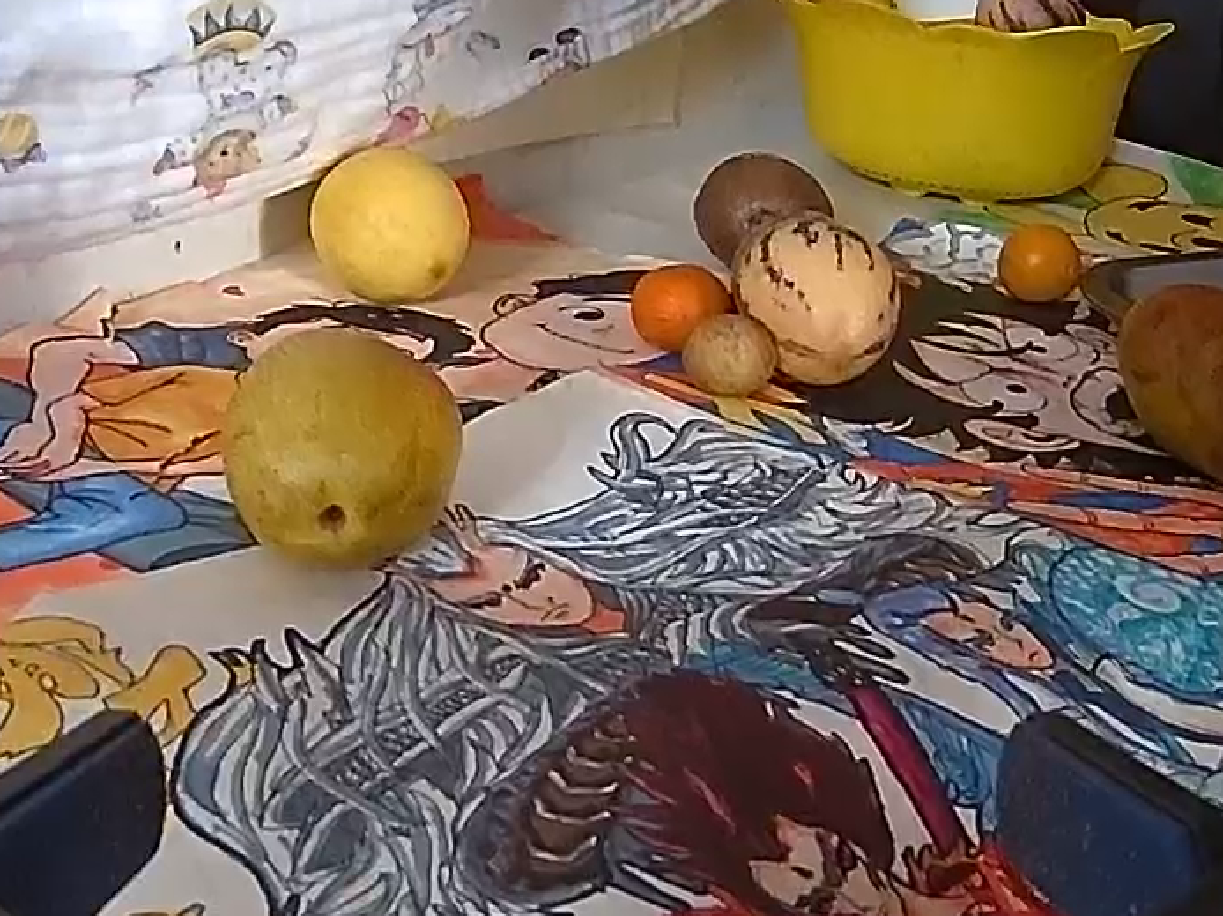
> Looking at the lemon at (388, 222), how wide is it?
~5.7 cm.
